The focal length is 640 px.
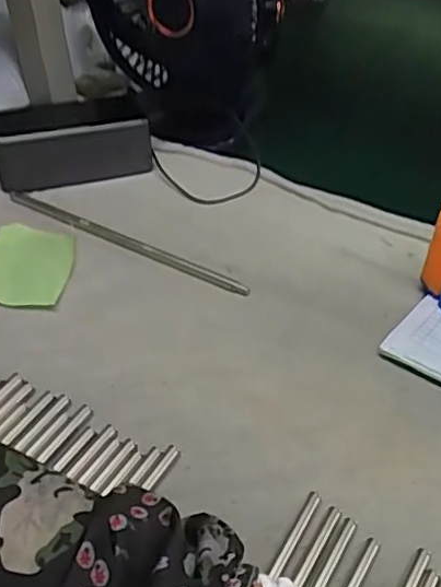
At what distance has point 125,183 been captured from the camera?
24.83 inches

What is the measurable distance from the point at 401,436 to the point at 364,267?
0.565ft

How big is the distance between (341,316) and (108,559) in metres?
0.289

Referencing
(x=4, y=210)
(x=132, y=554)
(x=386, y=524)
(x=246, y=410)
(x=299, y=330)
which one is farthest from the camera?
(x=4, y=210)

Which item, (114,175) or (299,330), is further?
(114,175)

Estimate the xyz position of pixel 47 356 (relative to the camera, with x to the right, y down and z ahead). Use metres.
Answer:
(-0.112, 0.043, 0.427)

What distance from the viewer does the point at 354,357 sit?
1.397ft

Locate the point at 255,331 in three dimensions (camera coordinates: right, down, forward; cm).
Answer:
(2.5, 2.8, 44.6)

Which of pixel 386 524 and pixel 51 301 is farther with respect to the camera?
pixel 51 301

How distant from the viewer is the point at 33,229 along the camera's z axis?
54.9cm

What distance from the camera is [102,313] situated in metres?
0.462

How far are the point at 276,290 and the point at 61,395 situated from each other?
0.183 meters

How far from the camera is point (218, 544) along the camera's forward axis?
23.0 centimetres

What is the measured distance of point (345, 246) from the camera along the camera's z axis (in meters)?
0.530

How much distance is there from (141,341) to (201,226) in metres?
0.166

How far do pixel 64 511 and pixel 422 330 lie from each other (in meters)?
0.290

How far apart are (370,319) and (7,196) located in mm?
334

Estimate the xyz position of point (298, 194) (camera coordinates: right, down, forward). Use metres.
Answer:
(0.073, -0.088, 0.609)

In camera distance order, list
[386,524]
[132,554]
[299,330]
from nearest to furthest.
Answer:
1. [132,554]
2. [386,524]
3. [299,330]

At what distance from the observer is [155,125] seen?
0.653 m

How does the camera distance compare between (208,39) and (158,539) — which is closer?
(158,539)

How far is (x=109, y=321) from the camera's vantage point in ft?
1.491

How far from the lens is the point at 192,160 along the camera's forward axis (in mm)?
656
